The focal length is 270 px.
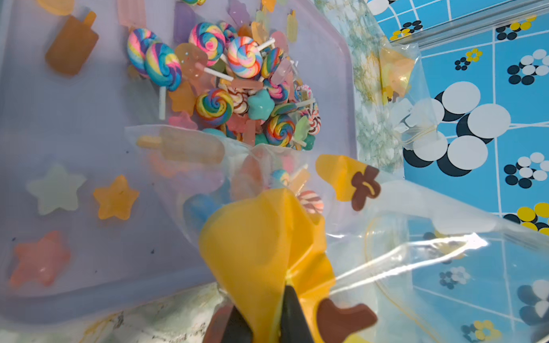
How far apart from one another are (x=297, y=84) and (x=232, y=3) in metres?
0.10

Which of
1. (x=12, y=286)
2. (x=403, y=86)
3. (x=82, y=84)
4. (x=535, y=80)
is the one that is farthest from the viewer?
(x=535, y=80)

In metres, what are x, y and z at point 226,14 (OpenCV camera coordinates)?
(-0.041, -0.127, 0.219)

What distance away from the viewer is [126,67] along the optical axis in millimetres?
151

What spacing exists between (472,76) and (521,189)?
27.1 centimetres

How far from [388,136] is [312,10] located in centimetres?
37.0

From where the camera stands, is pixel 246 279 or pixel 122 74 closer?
pixel 246 279

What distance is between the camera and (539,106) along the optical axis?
60.9 centimetres

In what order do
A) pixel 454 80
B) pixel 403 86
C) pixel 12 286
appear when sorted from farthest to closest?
pixel 454 80
pixel 403 86
pixel 12 286

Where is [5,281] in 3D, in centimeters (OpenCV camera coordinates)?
(-11.1, 4.2, 11.0)

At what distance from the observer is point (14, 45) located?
11.1cm

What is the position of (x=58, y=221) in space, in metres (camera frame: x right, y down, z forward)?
(-0.102, 0.022, 0.124)

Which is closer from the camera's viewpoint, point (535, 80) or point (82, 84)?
point (82, 84)

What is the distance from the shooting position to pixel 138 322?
0.16 m

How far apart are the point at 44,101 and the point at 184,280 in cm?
12.2

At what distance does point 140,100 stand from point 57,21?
0.171 ft

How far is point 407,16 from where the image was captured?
0.67 metres

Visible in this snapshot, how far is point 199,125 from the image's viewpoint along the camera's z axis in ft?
0.62

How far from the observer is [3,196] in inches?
4.28

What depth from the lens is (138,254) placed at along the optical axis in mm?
155

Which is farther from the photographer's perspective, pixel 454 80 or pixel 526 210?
pixel 454 80

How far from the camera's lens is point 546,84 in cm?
60.3

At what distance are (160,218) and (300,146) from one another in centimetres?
14.0
